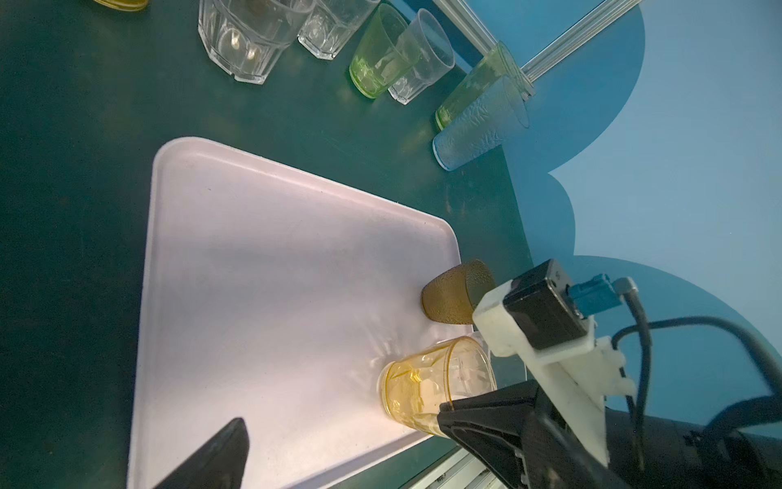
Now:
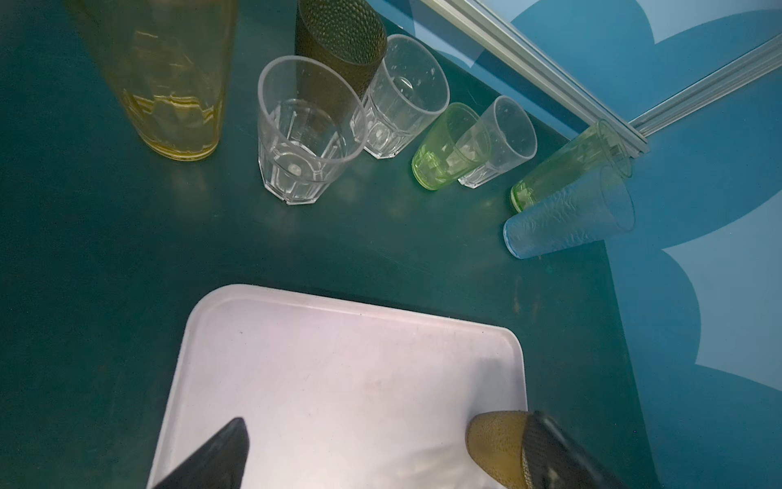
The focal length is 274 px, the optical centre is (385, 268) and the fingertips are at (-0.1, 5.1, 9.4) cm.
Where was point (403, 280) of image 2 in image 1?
[354, 171]
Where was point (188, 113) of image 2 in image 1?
out of view
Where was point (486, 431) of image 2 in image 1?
[437, 286]
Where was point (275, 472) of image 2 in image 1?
[264, 314]
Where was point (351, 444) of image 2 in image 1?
[328, 297]
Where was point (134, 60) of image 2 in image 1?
out of view
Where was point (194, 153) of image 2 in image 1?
[127, 2]
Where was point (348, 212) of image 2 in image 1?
[295, 102]
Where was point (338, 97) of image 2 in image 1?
out of view
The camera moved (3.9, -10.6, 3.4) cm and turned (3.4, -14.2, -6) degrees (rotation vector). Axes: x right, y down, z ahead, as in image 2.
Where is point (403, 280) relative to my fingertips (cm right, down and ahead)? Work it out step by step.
In image 1: (354, 171)
Lens distortion: small, but non-square pixels can throw off triangulation
Depth ≈ 31.7 cm
Right of the camera = (x − centre x) × depth ÷ focal length = (403 − 385) × 31.7 ÷ 274 = 2.1 cm
Down from the camera = (y − centre y) × depth ÷ focal length = (280 − 268) × 31.7 ÷ 274 = 1.4 cm
Offset = (right, down, depth) − fingertips = (2.1, 1.4, 31.7) − (-0.1, 5.1, 9.4) = (2.2, -3.7, 22.3) cm
Is that point where the fingertips would close? no
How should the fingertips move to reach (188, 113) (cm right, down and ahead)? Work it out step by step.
In image 1: out of view, so can't triangulate
Depth ≈ 18.6 cm
Right of the camera ≈ -13.4 cm
Down from the camera ≈ -9.9 cm
Offset = (right, down, depth) − fingertips = (-13.4, -9.9, 18.6) − (-0.1, 5.1, 9.4) = (-13.3, -15.0, 9.2) cm
Is that point where the fingertips would close? no
